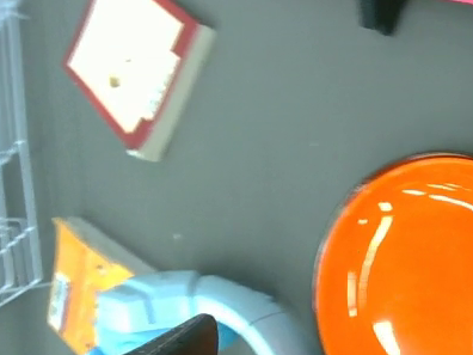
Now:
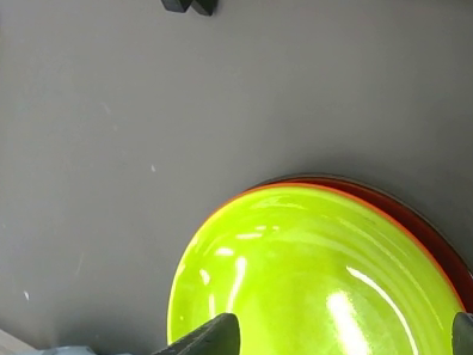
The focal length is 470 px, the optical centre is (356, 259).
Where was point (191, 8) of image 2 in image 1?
[377, 29]
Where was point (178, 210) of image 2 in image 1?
[328, 176]
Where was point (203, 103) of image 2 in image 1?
[369, 97]
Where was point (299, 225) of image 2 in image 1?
[436, 184]
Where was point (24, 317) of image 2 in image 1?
[169, 254]
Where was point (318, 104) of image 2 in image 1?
[462, 105]
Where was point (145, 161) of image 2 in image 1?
[309, 137]
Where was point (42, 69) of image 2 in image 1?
[242, 63]
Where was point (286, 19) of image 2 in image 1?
[449, 42]
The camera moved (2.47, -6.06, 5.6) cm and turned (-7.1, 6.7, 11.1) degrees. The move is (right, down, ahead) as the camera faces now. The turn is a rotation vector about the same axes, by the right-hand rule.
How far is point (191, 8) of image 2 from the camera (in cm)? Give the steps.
Same point in image 1: (377, 29)
Lens distortion: small
Corrected for the turn = (377, 29) rotated by (7.1, -6.7, -11.1) degrees = (267, -44)
Disparity in x = 267 - 191 = 76 px
Pixels from centre = 267 - 356 = -89 px
Depth = (focal length * move right - pixels from centre * move ahead) / disparity = (470 * 2.47 - (-89) * 5.6) / 76 = (1160.9 - (-498.4)) / 76 = 1659.3 / 76 = 21.8 cm
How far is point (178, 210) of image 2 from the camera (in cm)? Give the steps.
Same point in image 1: (328, 176)
Lens distortion: small
Corrected for the turn = (328, 176) rotated by (7.1, -6.7, -11.1) degrees = (249, 126)
Disparity in y = 126 - 210 = -84 px
Pixels from centre = 126 - 259 = -133 px
Depth = (focal length * move down - pixels from centre * move ahead) / disparity = (470 * (-6.06) - (-133) * 5.6) / (-84) = (-2848.2 - (-744.8)) / (-84) = -2103.4 / (-84) = 25.0 cm
